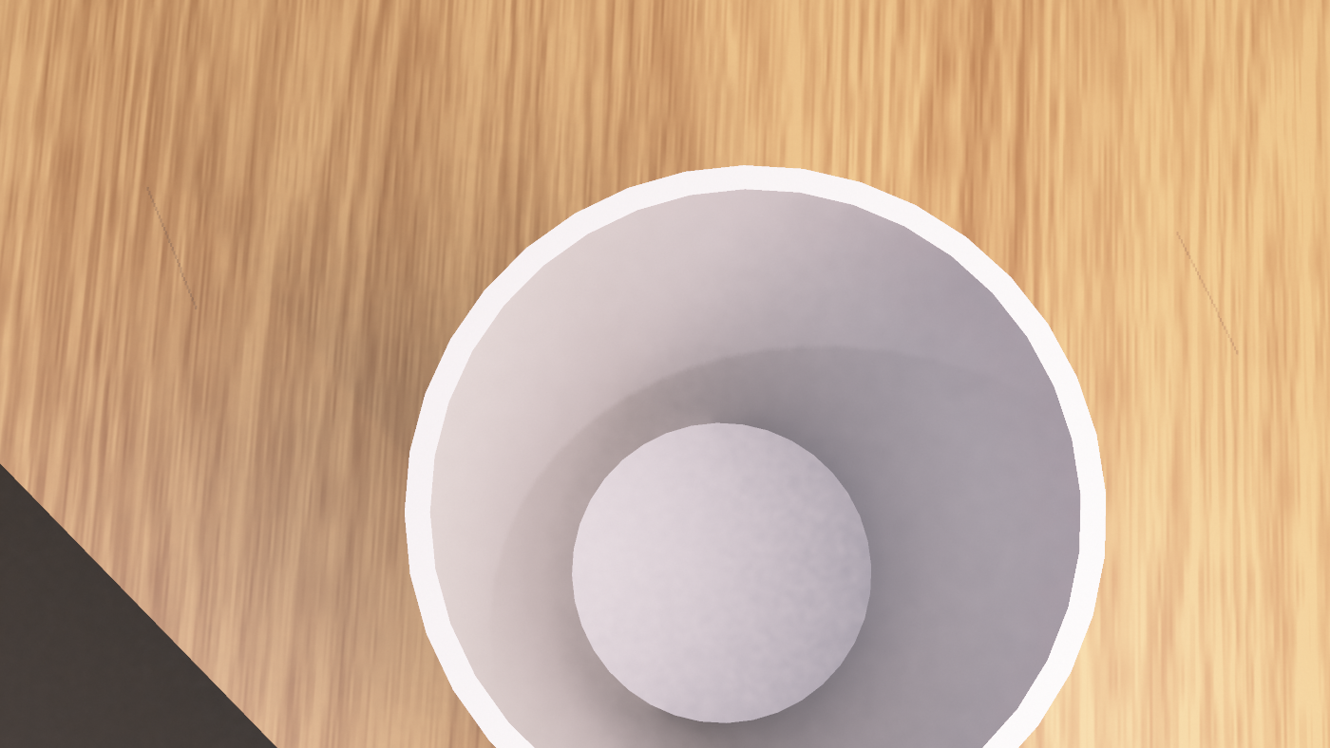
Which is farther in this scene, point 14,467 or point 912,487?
point 14,467

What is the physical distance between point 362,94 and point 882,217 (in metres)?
0.147

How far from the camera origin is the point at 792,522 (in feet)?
1.085

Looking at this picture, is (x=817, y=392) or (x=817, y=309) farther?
(x=817, y=392)

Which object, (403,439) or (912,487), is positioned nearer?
(912,487)

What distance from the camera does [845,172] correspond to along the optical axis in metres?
0.346

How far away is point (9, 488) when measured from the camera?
193 millimetres

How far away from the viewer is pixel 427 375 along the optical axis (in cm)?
33.9

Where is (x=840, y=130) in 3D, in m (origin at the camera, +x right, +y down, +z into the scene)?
(0.032, -0.045, 0.348)

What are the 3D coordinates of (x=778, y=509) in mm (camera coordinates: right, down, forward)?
(20, 24, 331)

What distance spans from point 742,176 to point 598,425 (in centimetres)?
8.1

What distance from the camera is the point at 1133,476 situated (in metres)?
0.337

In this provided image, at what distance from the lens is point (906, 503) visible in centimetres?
30.1

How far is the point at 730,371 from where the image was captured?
0.304m

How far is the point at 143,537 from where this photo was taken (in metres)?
0.333

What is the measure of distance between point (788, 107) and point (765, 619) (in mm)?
94

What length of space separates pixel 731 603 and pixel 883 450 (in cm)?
4.5

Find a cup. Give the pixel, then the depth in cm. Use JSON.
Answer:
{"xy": [755, 480], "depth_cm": 33.2}
